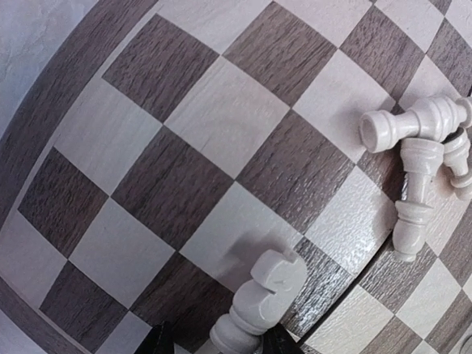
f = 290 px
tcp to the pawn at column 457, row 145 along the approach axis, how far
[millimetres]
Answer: 13 millimeters
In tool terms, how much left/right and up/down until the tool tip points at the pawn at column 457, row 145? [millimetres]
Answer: Right 86 millimeters, up 70 millimeters
